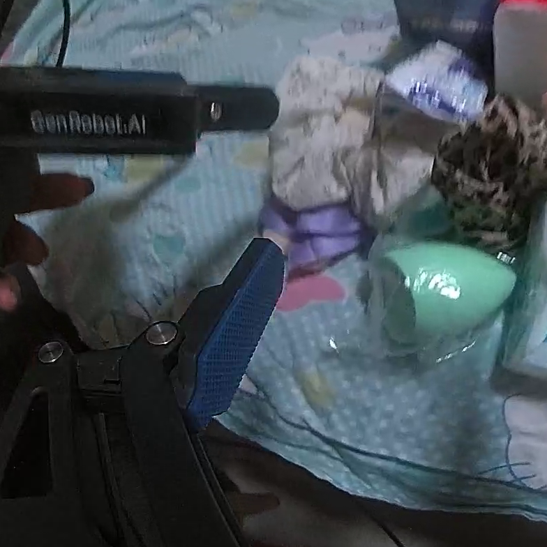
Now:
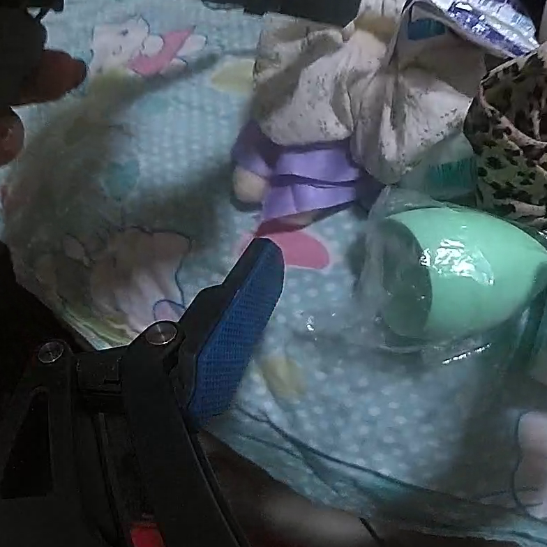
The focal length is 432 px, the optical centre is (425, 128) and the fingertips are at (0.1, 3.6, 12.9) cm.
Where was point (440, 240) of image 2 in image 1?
[419, 267]
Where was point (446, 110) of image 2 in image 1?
[417, 170]
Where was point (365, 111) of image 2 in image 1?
[358, 176]
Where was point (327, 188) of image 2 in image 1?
[337, 239]
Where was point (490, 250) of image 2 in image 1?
[458, 271]
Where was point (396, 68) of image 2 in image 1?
[378, 139]
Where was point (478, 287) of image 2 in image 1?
[448, 299]
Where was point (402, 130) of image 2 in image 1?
[386, 189]
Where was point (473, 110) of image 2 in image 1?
[434, 169]
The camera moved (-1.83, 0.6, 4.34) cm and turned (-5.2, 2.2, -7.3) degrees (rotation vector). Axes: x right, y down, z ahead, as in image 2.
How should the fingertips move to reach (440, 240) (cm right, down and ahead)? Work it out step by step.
Match in image 1: (419, 267)
Lens distortion: small
With the camera's turn undone = (419, 267) rotated by (5.2, -2.2, 7.3) degrees = (388, 222)
Parallax in x = 388 - 440 = -52 px
Pixels from centre = 388 - 425 = -37 px
Depth = (focal length · move right - pixels from centre · move ahead) / parallax = (432 · (-1.83) - (-37) · 4.34) / (-52) = (-790.56 - (-160.58)) / (-52) = -629.98 / (-52) = 12.1 cm
Right of the camera = (x - centre x) · depth / focal length = (440 - 425) · 12.1 / 432 = 0.4 cm
Down from the camera = (y - centre y) · depth / focal length = (240 - 128) · 12.1 / 432 = 3.1 cm
Offset = (right, down, depth) - fingertips = (0.4, 3.1, 12.1) - (0.1, 3.6, 12.9) = (0.3, -0.5, -0.8) cm
Between the fingers? yes
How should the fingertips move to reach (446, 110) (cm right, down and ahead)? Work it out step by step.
Match in image 1: (417, 170)
Lens distortion: small
With the camera's turn undone = (417, 170) rotated by (5.2, -2.2, 7.3) degrees = (398, 128)
Parallax in x = 398 - 446 = -48 px
Pixels from centre = 398 - 425 = -27 px
Depth = (focal length · move right - pixels from centre · move ahead) / parallax = (432 · (-1.83) - (-27) · 4.34) / (-48) = (-790.56 - (-117.18)) / (-48) = -673.38 / (-48) = 14.0 cm
Right of the camera = (x - centre x) · depth / focal length = (446 - 425) · 14.0 / 432 = 0.7 cm
Down from the camera = (y - centre y) · depth / focal length = (110 - 128) · 14.0 / 432 = -0.6 cm
Offset = (right, down, depth) - fingertips = (0.7, -0.6, 14.0) - (0.1, 3.6, 12.9) = (0.6, -4.2, 1.1) cm
Between the fingers? no
